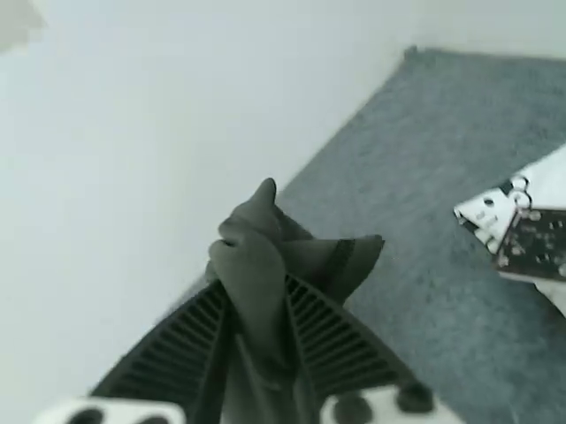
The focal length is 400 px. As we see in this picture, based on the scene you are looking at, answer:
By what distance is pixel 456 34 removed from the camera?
64.5 cm

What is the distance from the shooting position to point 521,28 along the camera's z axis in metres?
0.567

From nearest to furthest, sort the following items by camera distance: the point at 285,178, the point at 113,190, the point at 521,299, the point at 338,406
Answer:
the point at 338,406, the point at 521,299, the point at 113,190, the point at 285,178

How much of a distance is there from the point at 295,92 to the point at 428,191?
0.742ft

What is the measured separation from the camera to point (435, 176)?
503 mm

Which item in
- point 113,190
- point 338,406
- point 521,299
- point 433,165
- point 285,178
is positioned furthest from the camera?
point 285,178

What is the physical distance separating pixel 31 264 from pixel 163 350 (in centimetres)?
38.9

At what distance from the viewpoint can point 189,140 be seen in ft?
1.577

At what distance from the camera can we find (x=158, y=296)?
523 mm

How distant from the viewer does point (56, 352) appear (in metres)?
0.453

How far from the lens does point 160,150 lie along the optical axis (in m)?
0.460

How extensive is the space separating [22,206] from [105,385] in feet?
1.228

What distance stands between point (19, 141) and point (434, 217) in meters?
0.434

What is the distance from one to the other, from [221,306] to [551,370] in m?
0.332

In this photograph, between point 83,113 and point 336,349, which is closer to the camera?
point 336,349

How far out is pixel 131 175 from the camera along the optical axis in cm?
44.7

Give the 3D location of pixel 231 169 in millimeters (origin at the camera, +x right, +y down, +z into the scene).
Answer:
(-67, -59, 535)

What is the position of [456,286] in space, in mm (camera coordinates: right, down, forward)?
(175, 73, 398)

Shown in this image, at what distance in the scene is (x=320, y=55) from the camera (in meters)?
0.568

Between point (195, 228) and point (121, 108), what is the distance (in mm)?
179

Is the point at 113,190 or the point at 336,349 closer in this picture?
the point at 336,349

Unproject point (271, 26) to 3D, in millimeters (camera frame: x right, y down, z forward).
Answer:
(-11, -233, 501)

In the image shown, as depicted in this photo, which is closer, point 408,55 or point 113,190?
point 113,190
